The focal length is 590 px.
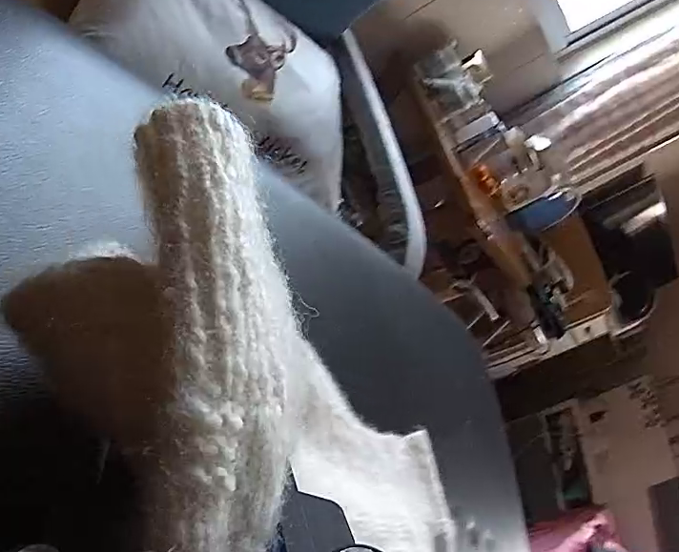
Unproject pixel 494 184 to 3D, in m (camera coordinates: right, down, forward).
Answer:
(0.422, -0.240, 1.525)

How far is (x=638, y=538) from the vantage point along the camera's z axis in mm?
2439

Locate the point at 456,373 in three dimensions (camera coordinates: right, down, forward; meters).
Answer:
(0.151, 0.120, 0.730)

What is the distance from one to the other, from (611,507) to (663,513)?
29.5 cm

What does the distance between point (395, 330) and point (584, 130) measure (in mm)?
1340

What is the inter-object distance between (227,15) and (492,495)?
70.8cm

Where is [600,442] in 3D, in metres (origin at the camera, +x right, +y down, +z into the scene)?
(1.366, 0.807, 2.699)

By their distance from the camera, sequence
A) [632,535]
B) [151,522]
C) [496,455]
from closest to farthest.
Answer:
[151,522]
[496,455]
[632,535]

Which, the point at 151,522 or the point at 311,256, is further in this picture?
the point at 311,256

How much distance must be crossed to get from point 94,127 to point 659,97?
5.629ft

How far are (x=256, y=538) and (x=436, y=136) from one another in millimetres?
1335

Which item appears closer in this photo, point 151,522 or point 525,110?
point 151,522

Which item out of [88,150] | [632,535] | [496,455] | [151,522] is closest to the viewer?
[151,522]

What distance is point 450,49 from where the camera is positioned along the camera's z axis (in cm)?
140.6

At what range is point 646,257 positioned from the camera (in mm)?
2580

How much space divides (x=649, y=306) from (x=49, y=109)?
276.5 centimetres

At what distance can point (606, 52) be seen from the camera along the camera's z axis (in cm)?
163.7

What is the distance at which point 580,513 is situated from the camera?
2.341 meters

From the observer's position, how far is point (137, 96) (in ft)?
1.197

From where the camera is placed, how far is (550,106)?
169.9cm

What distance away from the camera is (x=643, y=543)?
95.28 inches

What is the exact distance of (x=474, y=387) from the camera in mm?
785

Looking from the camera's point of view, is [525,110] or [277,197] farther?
[525,110]
